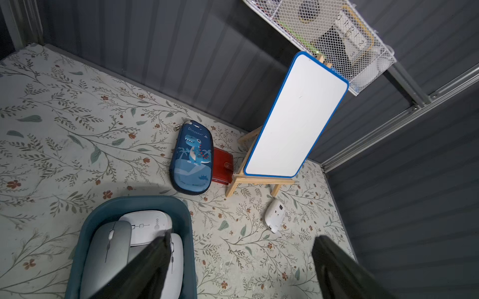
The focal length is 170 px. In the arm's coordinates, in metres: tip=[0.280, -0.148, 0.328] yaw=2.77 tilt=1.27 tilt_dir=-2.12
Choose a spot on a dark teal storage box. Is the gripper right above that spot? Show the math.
Dark teal storage box: at (108, 212)
Where the gripper would land: (149, 293)
Gap right in the picture ~ -0.106 m
Gap up in the picture ~ 0.097 m
Picture right, in the arm's axes = (cos(yaw), sin(yaw)) = (cos(2.77), sin(2.77)) = (-0.932, 0.363)
Picture up, in the arm's axes = (-sin(yaw), cos(yaw)) = (-0.363, -0.932)
Move = gap right * picture right + gap up * picture up = -0.106 * (-0.932, 0.363) + 0.097 * (-0.363, -0.932) = (0.064, -0.129) m
Target = tip + move = (0.280, -0.148) + (0.064, -0.129) = (0.344, -0.277) m
Distance to move = sqrt(0.064**2 + (-0.129)**2) = 0.144 m
Lined up (within 0.02 m)? 0.144 >= 0.02, so no
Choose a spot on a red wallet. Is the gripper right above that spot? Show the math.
Red wallet: at (223, 168)
Where the gripper would land: (149, 293)
Gap right in the picture ~ 0.111 m
Gap up in the picture ~ 0.278 m
Picture right, in the arm's axes = (cos(yaw), sin(yaw)) = (cos(2.77), sin(2.77)) = (-0.932, 0.363)
Picture up, in the arm's axes = (-sin(yaw), cos(yaw)) = (-0.363, -0.932)
Move = gap right * picture right + gap up * picture up = 0.111 * (-0.932, 0.363) + 0.278 * (-0.363, -0.932) = (-0.204, -0.219) m
Target = tip + move = (0.280, -0.148) + (-0.204, -0.219) = (0.076, -0.367) m
Distance to move = sqrt((-0.204)**2 + (-0.219)**2) = 0.299 m
Lined up (within 0.02 m)? 0.299 >= 0.02, so no
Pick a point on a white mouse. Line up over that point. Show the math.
White mouse: at (275, 213)
Where the gripper would land: (149, 293)
Gap right in the picture ~ 0.289 m
Gap up in the picture ~ 0.187 m
Picture right, in the arm's axes = (cos(yaw), sin(yaw)) = (cos(2.77), sin(2.77)) = (-0.932, 0.363)
Picture up, in the arm's axes = (-sin(yaw), cos(yaw)) = (-0.363, -0.932)
Move = gap right * picture right + gap up * picture up = 0.289 * (-0.932, 0.363) + 0.187 * (-0.363, -0.932) = (-0.337, -0.069) m
Target = tip + move = (0.280, -0.148) + (-0.337, -0.069) = (-0.057, -0.217) m
Distance to move = sqrt((-0.337)**2 + (-0.069)**2) = 0.344 m
Already lined up (within 0.02 m)? 0.344 >= 0.02, so no
